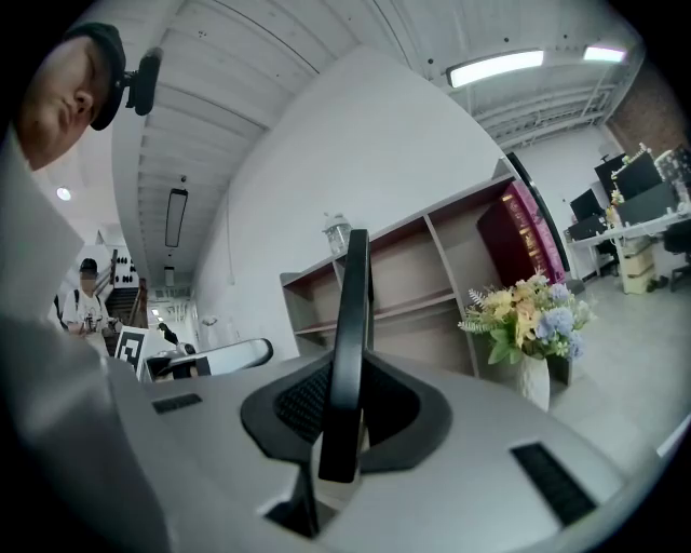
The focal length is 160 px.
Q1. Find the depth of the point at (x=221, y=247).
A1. Along the camera's viewing axis, the point at (x=221, y=247) is 160.3 cm out.

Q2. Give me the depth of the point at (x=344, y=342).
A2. The point at (x=344, y=342) appears at a camera distance of 9.6 cm.

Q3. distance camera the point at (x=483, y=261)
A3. Measured from the camera, the point at (x=483, y=261) is 40.4 cm away.

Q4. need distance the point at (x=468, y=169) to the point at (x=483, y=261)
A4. The distance of the point at (x=468, y=169) from the point at (x=483, y=261) is about 30.6 cm.

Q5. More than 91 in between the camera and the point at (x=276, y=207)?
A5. no

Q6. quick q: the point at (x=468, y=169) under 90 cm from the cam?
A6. yes

